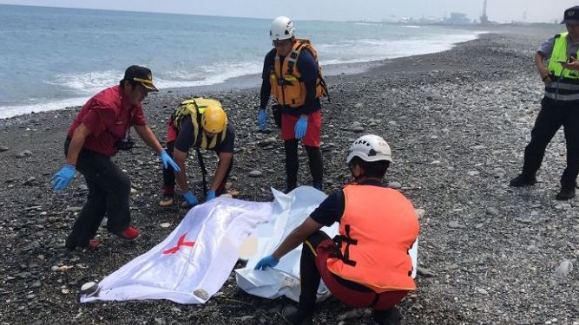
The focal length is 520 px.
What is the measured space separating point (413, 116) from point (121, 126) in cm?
607

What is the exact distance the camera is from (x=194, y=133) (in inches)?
220

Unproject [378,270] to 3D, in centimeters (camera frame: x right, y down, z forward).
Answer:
(54, 65, 310)

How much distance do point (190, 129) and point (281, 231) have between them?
155cm

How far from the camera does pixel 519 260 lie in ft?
15.1

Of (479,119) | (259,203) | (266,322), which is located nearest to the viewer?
(266,322)

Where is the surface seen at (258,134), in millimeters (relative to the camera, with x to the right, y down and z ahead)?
(-525, -465, 8660)

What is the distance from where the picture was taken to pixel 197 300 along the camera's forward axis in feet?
13.2

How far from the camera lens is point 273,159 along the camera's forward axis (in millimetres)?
7517

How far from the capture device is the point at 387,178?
665 cm

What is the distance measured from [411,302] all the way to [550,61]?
3419mm

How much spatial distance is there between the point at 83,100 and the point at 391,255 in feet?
47.1

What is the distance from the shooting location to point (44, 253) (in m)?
4.95

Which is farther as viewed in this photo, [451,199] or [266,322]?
[451,199]

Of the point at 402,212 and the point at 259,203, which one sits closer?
the point at 402,212

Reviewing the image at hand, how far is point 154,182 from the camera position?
267 inches

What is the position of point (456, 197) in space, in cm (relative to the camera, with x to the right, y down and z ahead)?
(192, 40, 601)

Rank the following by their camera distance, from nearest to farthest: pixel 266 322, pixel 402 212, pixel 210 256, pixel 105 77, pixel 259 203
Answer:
pixel 402 212 → pixel 266 322 → pixel 210 256 → pixel 259 203 → pixel 105 77

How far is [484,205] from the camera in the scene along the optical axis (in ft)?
18.9

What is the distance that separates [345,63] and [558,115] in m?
21.0

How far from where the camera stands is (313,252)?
3436 millimetres

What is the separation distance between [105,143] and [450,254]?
3305 millimetres
